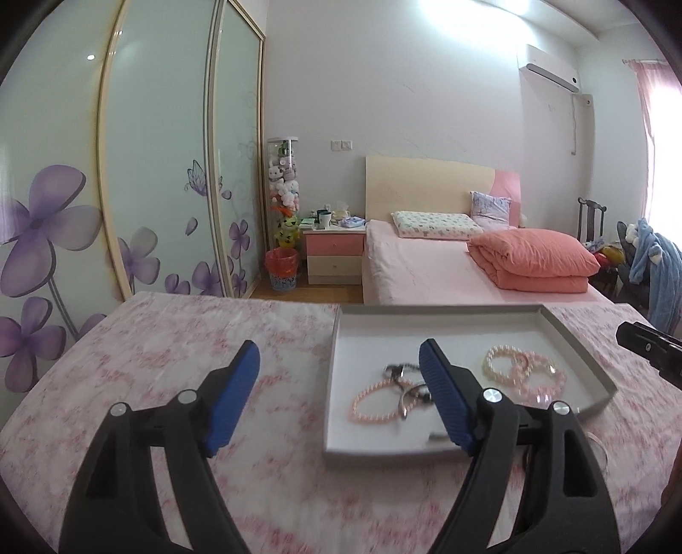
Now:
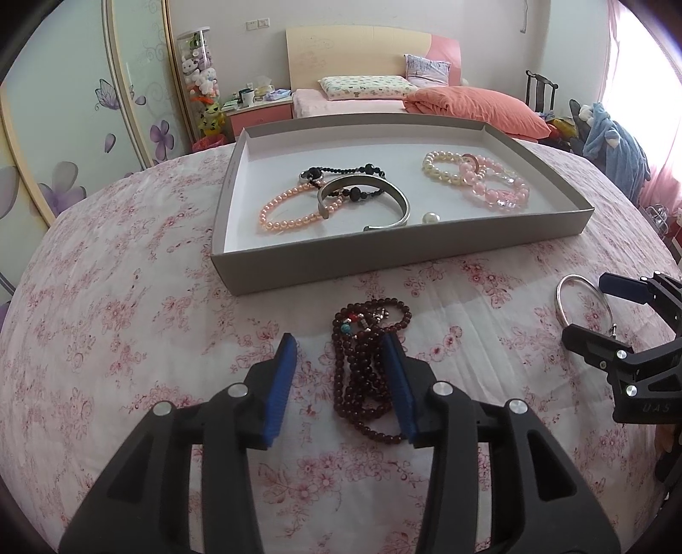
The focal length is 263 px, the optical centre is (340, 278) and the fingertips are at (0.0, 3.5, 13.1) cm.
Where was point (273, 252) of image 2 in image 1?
[366, 457]
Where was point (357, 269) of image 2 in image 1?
[420, 465]
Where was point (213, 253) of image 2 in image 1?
[325, 447]
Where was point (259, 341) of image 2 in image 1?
[343, 504]
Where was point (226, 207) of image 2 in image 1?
[328, 399]
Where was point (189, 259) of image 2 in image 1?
[287, 426]
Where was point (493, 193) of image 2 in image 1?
[534, 392]
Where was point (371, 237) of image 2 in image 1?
[434, 453]
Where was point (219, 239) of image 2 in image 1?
[325, 433]
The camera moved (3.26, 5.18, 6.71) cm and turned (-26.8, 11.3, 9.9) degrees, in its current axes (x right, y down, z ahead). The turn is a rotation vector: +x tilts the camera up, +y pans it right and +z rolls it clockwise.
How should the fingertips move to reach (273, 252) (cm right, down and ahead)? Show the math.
Match in image 1: (366, 457)
Lens distortion: too large to triangulate
Depth by eye ≈ 12.4 cm
Right of the camera = (x - centre x) * depth / focal length = (273 - 340) * 12.4 / 263 = -3.2 cm
Down from the camera = (y - centre y) * depth / focal length = (252 - 278) * 12.4 / 263 = -1.2 cm
Offset = (right, down, depth) - fingertips = (-3.2, -1.2, 12.4) - (0.0, 3.5, 13.1) = (-3.2, -4.7, -0.7) cm
Between the fingers? no
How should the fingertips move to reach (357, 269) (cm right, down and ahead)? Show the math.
Match in image 1: (420, 465)
Lens distortion: too large to triangulate
Depth by eye ≈ 14.8 cm
Right of the camera = (x - centre x) * depth / focal length = (357 - 340) * 14.8 / 263 = 1.0 cm
Down from the camera = (y - centre y) * depth / focal length = (269 - 278) * 14.8 / 263 = -0.5 cm
Offset = (right, down, depth) - fingertips = (1.0, -0.5, 14.8) - (0.0, 3.5, 13.1) = (1.0, -4.0, 1.7) cm
Between the fingers? no
